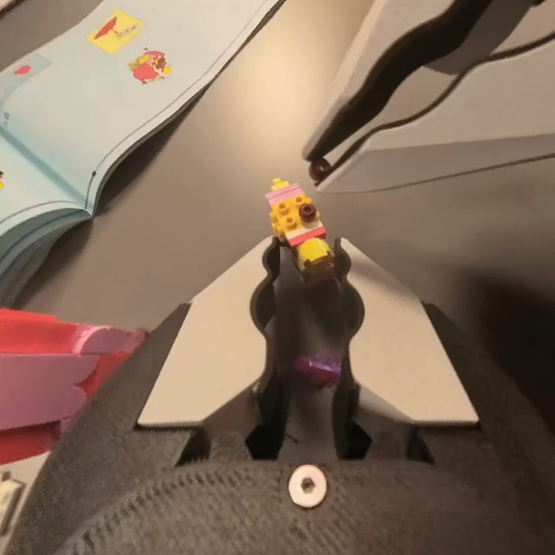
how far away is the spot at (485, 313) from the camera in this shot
12.7 centimetres.
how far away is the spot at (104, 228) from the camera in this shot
19.2 centimetres.
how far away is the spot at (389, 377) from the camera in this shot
7.0 centimetres.
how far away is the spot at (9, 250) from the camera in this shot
17.6 centimetres.
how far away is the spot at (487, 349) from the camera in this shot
12.3 centimetres.
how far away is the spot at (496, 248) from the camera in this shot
13.2 centimetres.
